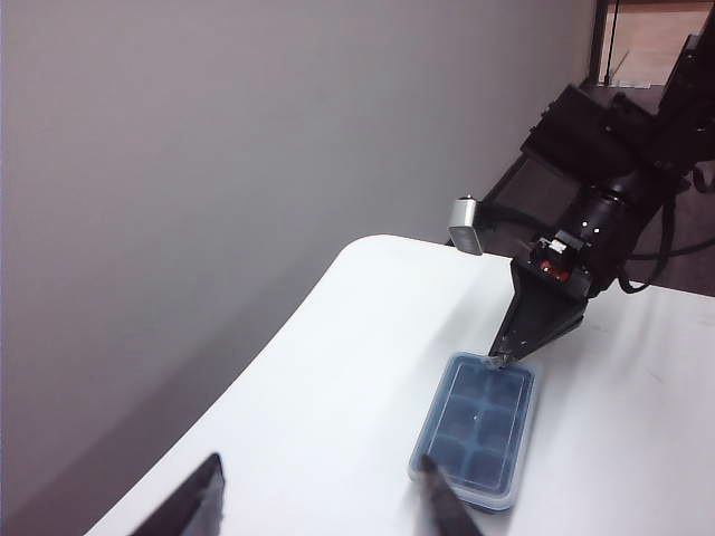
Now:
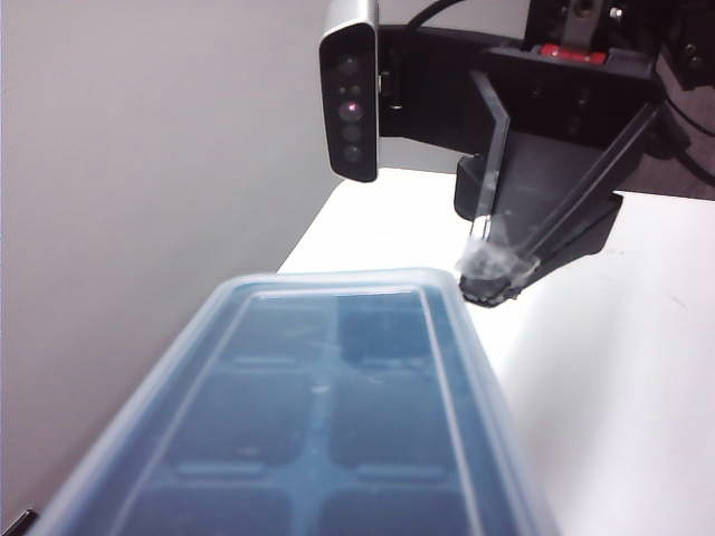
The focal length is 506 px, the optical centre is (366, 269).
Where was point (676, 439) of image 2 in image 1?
[665, 500]
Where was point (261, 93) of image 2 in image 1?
[279, 156]
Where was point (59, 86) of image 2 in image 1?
[103, 132]
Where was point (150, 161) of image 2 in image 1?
[172, 208]
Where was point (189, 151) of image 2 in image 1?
[208, 202]
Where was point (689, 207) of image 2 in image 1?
[672, 296]
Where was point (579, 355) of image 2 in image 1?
[577, 420]
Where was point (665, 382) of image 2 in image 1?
[654, 449]
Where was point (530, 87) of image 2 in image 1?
moved
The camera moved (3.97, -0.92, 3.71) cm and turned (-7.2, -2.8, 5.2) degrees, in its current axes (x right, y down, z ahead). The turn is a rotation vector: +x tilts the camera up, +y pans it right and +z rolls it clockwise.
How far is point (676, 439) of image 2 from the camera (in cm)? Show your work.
Same point in image 1: (665, 500)
Lens distortion: small
Without the rotation = (665, 500) rotated by (7.2, 2.8, -5.2) degrees = (702, 405)
Parallax in y = 405 - 439 = -34 px
Pixels from centre = 405 - 269 = 136 px
Depth = (focal length · move down - pixels from centre · move ahead) / parallax = (506 · (-0.92) - 136 · 3.71) / (-34) = (-465.52 - 504.56) / (-34) = -970.08 / (-34) = 28.5 cm
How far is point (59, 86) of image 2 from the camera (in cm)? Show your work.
Same point in image 1: (103, 132)
Lens distortion: small
Without the rotation = (103, 132) rotated by (7.2, 2.8, -5.2) degrees = (110, 90)
Parallax in x = 110 - 59 = 51 px
Pixels from centre = 110 - 366 = -256 px
Depth = (focal length · move right - pixels from centre · move ahead) / parallax = (506 · 3.97 - (-256) · 3.71) / 51 = (2008.82 - (-949.76)) / 51 = 2958.58 / 51 = 58.0 cm
